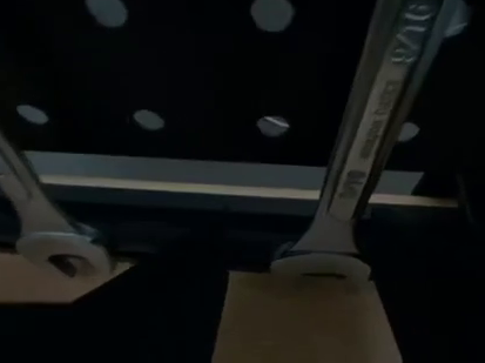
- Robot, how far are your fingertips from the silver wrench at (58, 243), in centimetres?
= 7.1
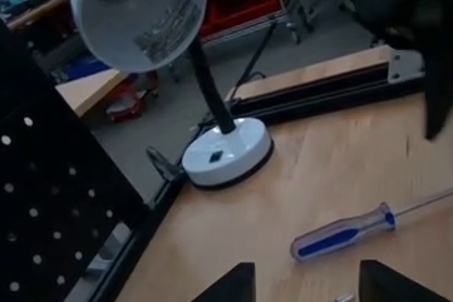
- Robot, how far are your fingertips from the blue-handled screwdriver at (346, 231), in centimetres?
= 25.9
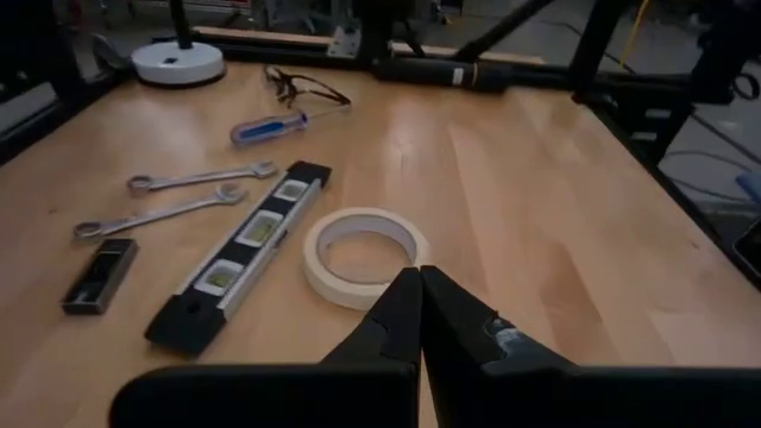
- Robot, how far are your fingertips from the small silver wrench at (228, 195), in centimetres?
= 31.6
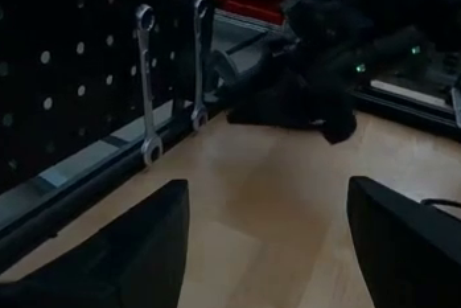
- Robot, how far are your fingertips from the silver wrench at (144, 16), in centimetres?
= 26.9
